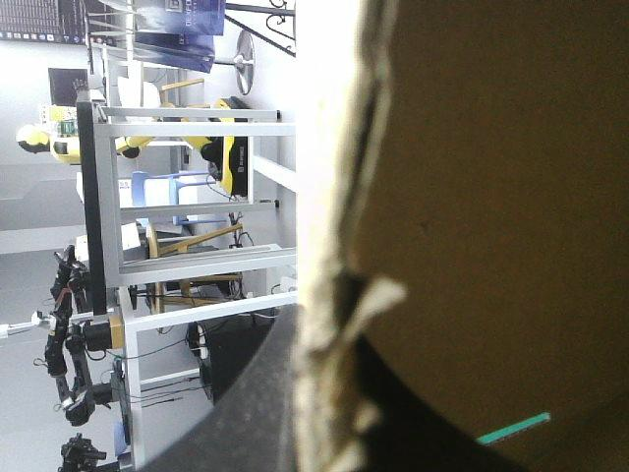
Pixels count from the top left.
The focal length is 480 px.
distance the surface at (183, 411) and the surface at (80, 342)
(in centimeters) 100.3 centimeters
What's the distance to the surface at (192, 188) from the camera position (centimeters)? 331.5 centimeters
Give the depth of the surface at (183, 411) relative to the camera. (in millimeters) 2499 millimeters
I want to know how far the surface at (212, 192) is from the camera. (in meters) 3.325 meters
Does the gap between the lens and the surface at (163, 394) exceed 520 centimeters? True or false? false
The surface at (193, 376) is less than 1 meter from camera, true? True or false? false
